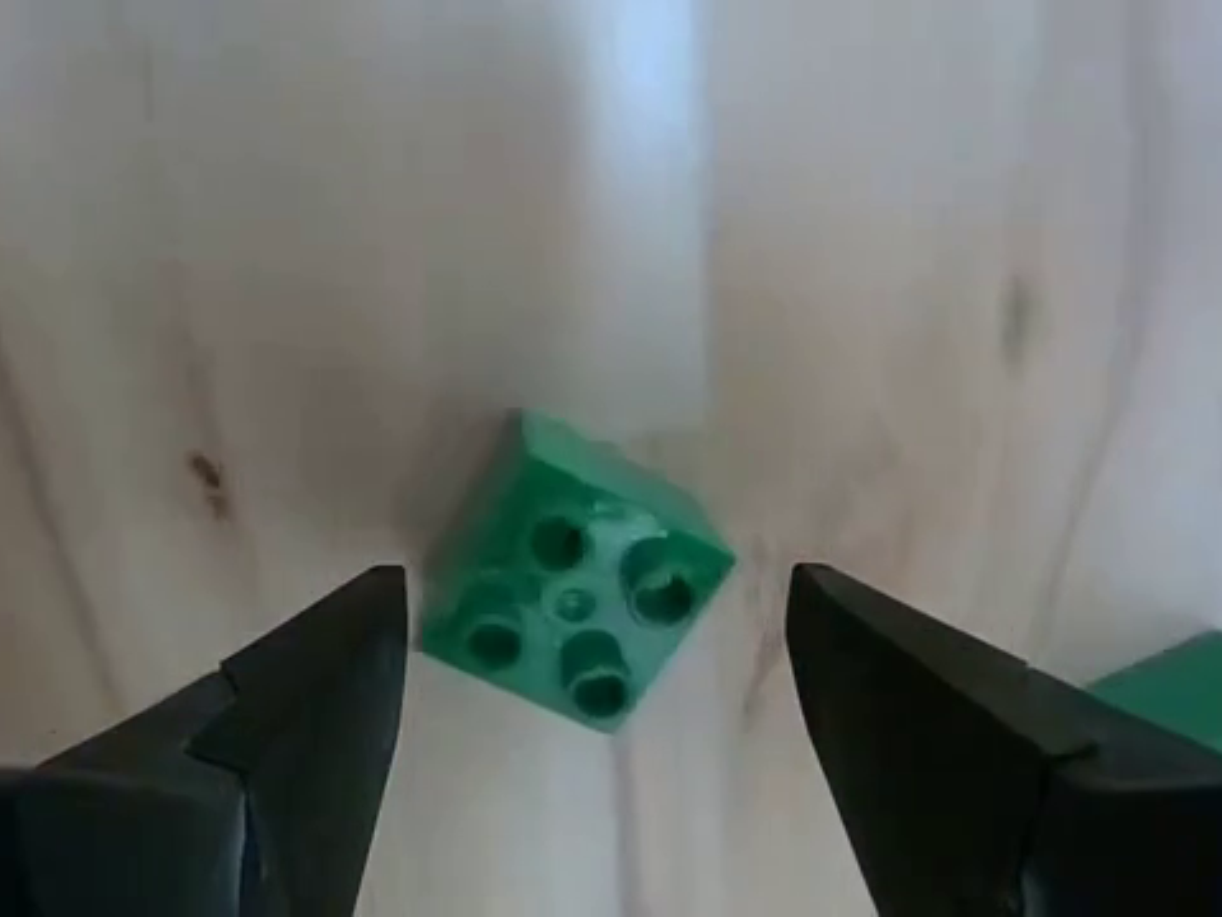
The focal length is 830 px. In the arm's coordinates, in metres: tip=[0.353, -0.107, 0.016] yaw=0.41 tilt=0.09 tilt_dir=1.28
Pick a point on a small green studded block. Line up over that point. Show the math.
Small green studded block: pixel (574, 607)
Spot straight below the gripper: (592, 602)
Gap right in the picture ≈ -0.003 m
Gap up in the picture ≈ -0.001 m
Picture right, in the arm's axes = (cos(yaw), sin(yaw)) = (cos(0.41), sin(0.41)) = (0.917, 0.399)
Picture up, in the arm's axes = (-sin(yaw), cos(yaw)) = (-0.399, 0.917)
Move = gap right × picture right + gap up × picture up = -0.003 × (0.917, 0.399) + (-0.001) × (-0.399, 0.917) = (-0.002, -0.002) m
Target = tip + move = (0.353, -0.107) + (-0.002, -0.002) = (0.351, -0.109) m
Length of the move = √((-0.002)² + (-0.002)²) = 0.003 m
Lined up already (within 0.02 m)? 0.003 < 0.02, so yes
